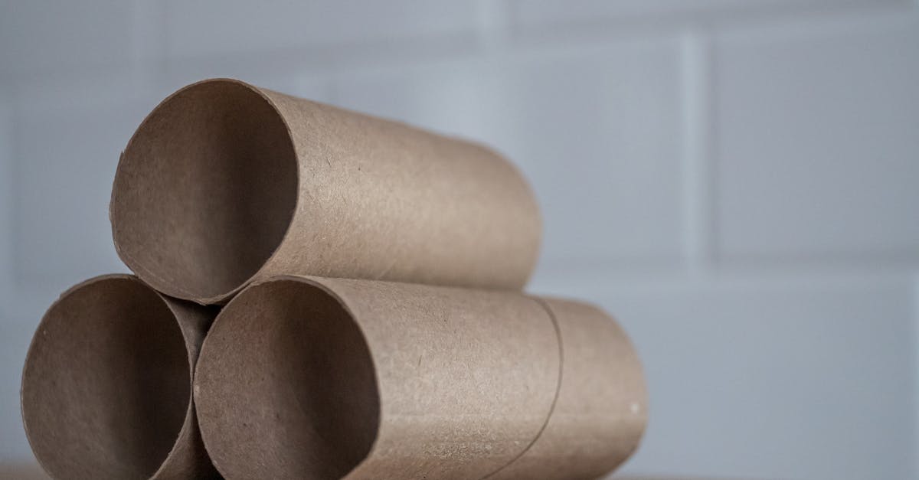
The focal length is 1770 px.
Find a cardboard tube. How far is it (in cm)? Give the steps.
Pixel: (415, 383)
Opposite edges: (194, 379), (643, 393)
Span in the image = sqrt((643 - 194)^2 + (393 - 379)^2) = 449 px
True span: about 9.3 cm
Depth = focal length * true span / span in the image = 1770 * 9.3 / 449 = 36.7 cm
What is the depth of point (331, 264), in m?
0.37
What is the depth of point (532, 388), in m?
0.39
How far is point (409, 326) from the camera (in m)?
0.35
